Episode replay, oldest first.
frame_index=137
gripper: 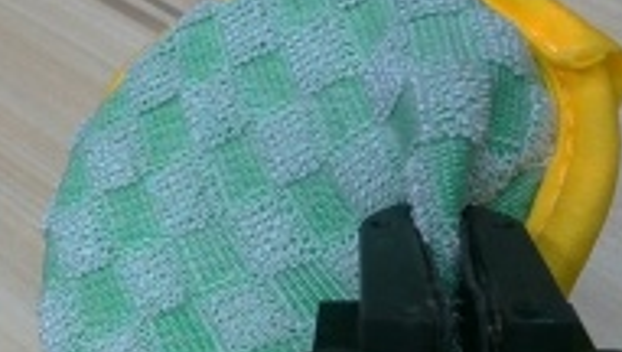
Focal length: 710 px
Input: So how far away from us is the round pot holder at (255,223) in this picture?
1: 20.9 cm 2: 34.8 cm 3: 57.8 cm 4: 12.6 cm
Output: 4
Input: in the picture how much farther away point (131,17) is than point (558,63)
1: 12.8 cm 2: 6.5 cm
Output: 1
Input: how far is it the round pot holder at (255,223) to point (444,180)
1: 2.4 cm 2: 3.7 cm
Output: 2
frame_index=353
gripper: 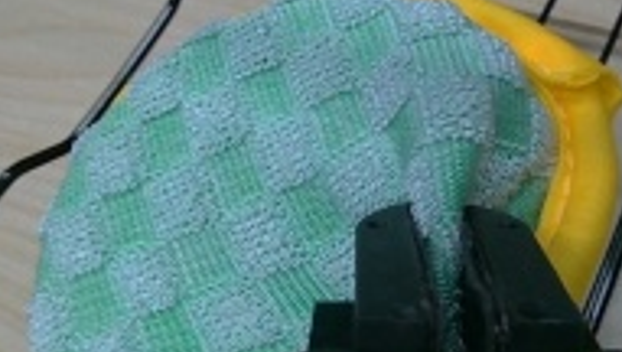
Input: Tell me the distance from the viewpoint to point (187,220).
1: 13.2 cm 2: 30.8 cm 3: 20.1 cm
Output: 1
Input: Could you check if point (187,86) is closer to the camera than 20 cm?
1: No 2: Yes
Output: 2
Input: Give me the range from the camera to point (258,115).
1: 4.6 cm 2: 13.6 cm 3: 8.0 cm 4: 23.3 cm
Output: 2
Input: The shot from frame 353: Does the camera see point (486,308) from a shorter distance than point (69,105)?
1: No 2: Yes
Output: 2
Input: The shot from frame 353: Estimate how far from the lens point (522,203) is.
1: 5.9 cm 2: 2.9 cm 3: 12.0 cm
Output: 3
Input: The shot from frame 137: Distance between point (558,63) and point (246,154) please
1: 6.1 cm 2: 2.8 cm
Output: 1
